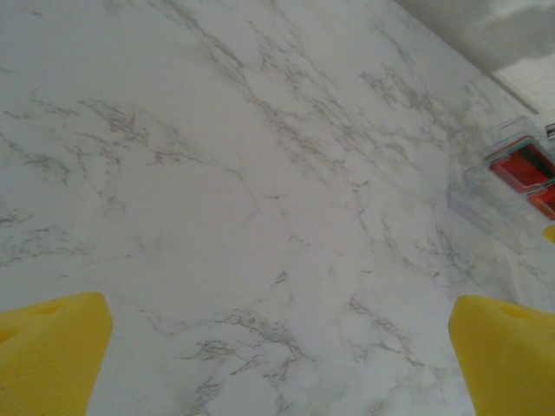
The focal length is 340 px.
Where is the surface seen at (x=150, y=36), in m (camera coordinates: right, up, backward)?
(-0.103, 0.139, -0.276)

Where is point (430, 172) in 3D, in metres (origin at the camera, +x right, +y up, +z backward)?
(0.206, 0.045, -0.452)

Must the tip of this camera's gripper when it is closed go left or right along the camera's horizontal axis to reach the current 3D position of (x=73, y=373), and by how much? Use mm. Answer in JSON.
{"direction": "left", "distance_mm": 49}

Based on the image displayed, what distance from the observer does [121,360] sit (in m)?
0.216

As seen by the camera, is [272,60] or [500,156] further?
[500,156]

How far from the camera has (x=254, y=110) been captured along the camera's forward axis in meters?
0.317

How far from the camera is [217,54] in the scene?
30.7 cm

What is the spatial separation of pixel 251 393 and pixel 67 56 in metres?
0.282

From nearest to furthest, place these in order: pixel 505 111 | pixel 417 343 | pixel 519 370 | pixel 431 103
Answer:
pixel 519 370, pixel 417 343, pixel 431 103, pixel 505 111

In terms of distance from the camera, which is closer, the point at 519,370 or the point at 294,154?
the point at 519,370

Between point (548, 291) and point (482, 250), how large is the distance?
20.3 centimetres

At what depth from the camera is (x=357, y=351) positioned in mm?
321

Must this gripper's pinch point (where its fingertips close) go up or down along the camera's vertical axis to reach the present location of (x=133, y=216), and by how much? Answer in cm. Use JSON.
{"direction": "up", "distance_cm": 2.3}

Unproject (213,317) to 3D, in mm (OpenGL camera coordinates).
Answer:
(-47, -84, -255)

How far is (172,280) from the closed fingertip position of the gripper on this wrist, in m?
0.169

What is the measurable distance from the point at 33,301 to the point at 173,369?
0.322 ft

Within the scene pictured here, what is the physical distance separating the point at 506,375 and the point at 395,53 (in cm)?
48.1

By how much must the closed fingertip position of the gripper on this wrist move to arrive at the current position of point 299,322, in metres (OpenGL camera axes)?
(0.019, -0.071, -0.199)

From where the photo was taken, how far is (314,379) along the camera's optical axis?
0.289 metres

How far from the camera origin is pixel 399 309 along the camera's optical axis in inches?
14.30

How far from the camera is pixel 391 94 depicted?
44.2 cm

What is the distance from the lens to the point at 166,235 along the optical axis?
9.82 inches

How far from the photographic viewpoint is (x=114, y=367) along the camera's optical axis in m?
0.213

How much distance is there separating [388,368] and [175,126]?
304 millimetres

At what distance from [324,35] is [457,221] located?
30.0 centimetres

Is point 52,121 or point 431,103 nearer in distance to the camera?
point 52,121

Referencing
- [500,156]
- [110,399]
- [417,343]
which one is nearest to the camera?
[110,399]
